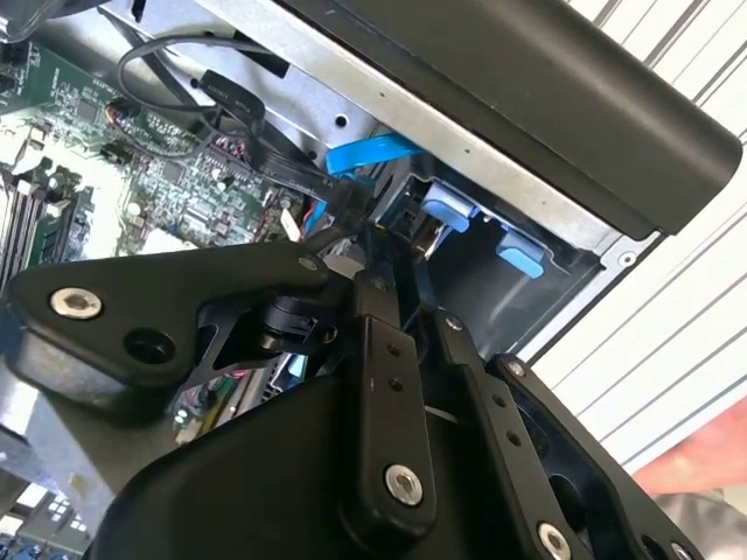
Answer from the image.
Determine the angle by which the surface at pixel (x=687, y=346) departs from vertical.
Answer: 90°
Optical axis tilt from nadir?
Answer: 31°
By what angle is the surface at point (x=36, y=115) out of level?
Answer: 4°
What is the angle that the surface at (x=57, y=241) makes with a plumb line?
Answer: 15°
